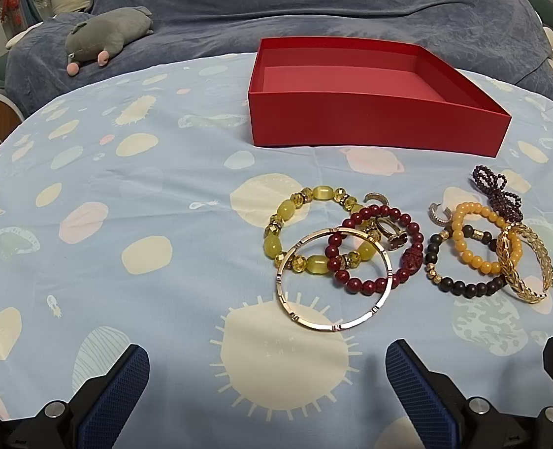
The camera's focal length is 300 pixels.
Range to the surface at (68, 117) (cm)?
Maybe 38.8 cm.
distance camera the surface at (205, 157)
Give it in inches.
Its depth is about 9.7 in.
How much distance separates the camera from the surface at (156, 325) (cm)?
Roughly 14.3 cm from the viewpoint.
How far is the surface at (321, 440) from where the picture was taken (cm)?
It's roughly 10.2 cm from the lens.
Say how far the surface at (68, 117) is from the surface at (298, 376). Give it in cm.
Roughly 50.2 cm in a straight line.
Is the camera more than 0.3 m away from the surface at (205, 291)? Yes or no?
no
